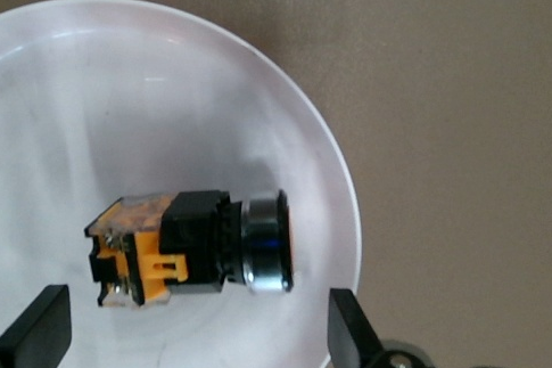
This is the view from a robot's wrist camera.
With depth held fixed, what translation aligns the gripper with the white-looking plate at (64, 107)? I'd say 2.1 inches left and 2.8 inches up.
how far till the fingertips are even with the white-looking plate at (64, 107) Approx. 0.4 inches.
